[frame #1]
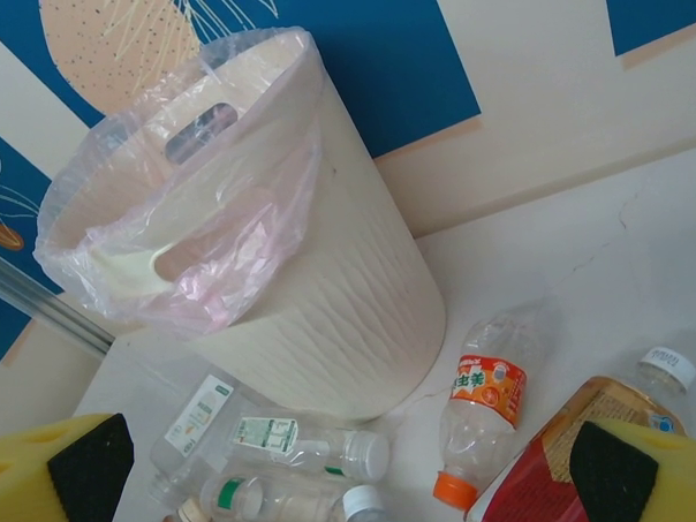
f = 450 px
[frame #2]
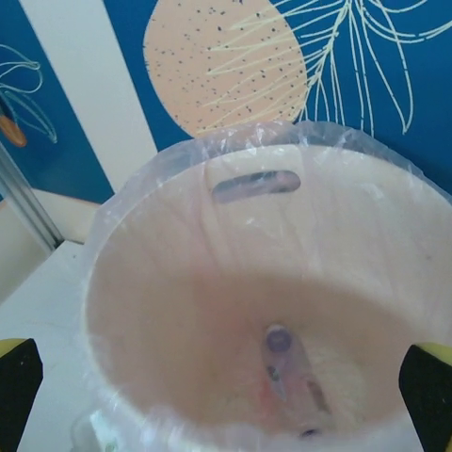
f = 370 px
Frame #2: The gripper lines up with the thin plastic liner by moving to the right.
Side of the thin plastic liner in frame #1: left.
